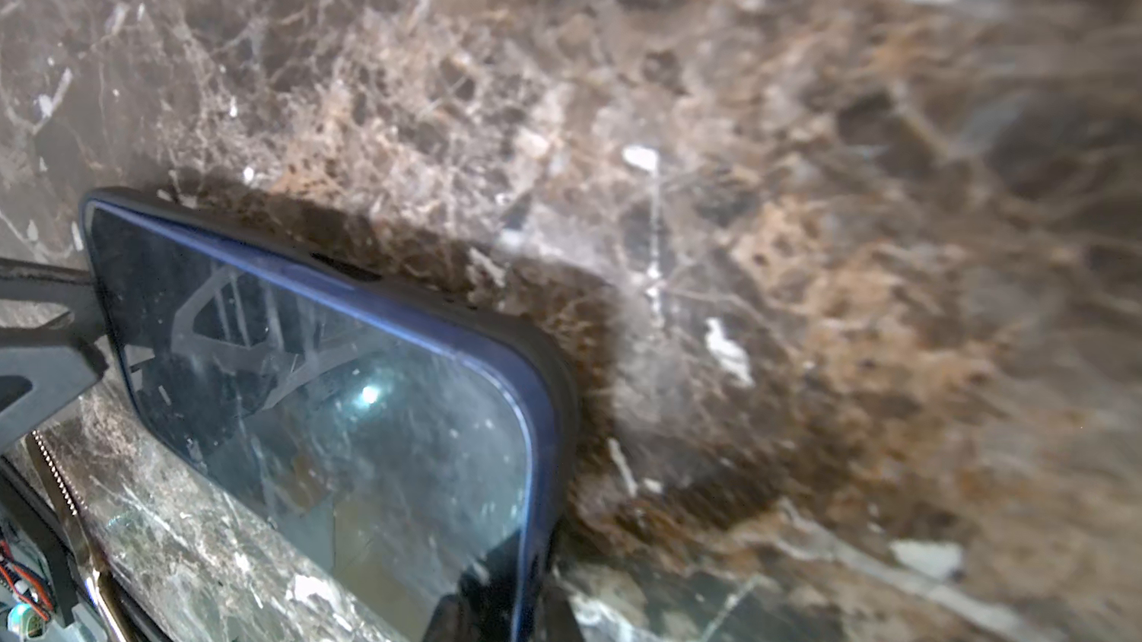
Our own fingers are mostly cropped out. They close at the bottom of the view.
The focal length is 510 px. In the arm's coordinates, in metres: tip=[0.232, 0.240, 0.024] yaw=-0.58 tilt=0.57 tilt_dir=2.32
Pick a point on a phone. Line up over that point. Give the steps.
Phone: at (379, 411)
Spot straight below the gripper: (498, 618)
Error right in the picture ≈ -0.022 m
Error up in the picture ≈ 0.036 m
Picture right, in the arm's axes = (cos(yaw), sin(yaw)) = (cos(-0.58), sin(-0.58)) = (0.836, -0.548)
Picture up, in the arm's axes = (-sin(yaw), cos(yaw)) = (0.548, 0.836)
Move = error right · picture right + error up · picture up = -0.022 · (0.836, -0.548) + 0.036 · (0.548, 0.836) = (0.001, 0.042) m
Target = tip + move = (0.232, 0.240) + (0.001, 0.042) = (0.233, 0.282) m
Distance to move = √(0.001² + 0.042²) = 0.042 m
Lined up to begin with (within 0.02 m)? 0.042 ≥ 0.02, so no
